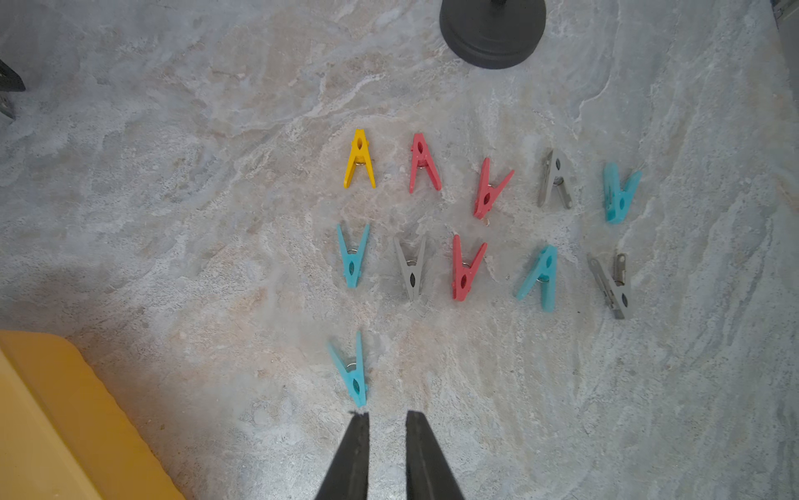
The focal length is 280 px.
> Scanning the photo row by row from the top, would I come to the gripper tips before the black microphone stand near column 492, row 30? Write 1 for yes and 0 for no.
0
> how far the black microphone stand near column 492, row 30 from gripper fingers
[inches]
14.0
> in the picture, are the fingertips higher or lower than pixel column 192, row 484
higher
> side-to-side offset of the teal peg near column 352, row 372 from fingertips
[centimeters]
3.0 to the left
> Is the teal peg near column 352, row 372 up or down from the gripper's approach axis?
down
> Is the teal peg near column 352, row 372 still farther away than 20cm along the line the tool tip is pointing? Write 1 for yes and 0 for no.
0
